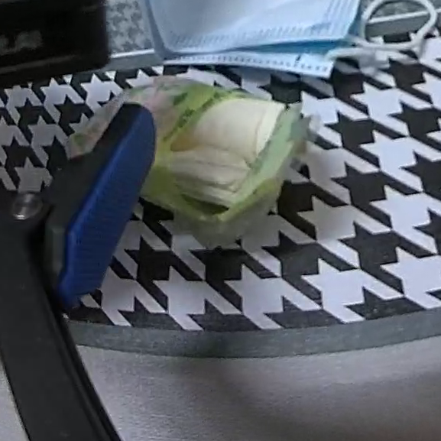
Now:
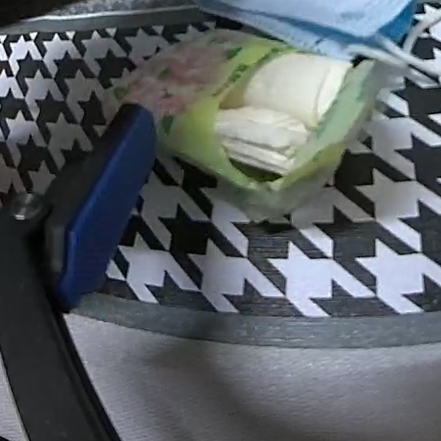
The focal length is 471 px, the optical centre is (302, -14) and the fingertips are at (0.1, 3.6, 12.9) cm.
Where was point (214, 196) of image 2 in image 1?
[172, 228]
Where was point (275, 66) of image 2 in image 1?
[217, 110]
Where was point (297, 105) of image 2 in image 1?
[238, 144]
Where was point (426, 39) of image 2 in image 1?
[356, 74]
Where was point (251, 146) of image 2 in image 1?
[200, 183]
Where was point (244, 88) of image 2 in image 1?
[191, 131]
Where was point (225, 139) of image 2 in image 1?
[177, 177]
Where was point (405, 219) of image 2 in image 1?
[343, 240]
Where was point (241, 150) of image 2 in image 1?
[192, 187]
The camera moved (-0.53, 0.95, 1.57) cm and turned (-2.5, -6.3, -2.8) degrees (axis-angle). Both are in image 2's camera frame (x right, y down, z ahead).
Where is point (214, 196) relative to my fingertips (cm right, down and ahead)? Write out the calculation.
Same point in image 1: (172, 228)
Lens distortion: too large to triangulate
Depth ≈ 13.4 cm
Right of the camera ≈ -2.7 cm
Down from the camera ≈ 6.5 cm
From the fingertips = (right, down, depth) − fingertips = (-2.7, 6.5, 13.4) − (0.1, 3.6, 12.9) = (-2.8, 2.9, 0.5) cm
Would the fingertips close on that exact spot? no
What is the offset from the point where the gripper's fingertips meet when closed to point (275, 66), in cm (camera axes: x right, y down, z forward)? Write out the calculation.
Same point in image 1: (217, 110)
Lens distortion: too large to triangulate
Depth ≈ 13.6 cm
Right of the camera = (x − centre x) × depth ÷ focal length = (275 − 302) × 13.6 ÷ 471 = -0.8 cm
Down from the camera = (y − centre y) × depth ÷ focal length = (66 − (-14)) × 13.6 ÷ 471 = 2.3 cm
From the fingertips = (right, down, depth) − fingertips = (-0.8, 2.3, 13.6) − (0.1, 3.6, 12.9) = (-0.9, -1.3, 0.7) cm
Would the fingertips close on that exact spot? maybe
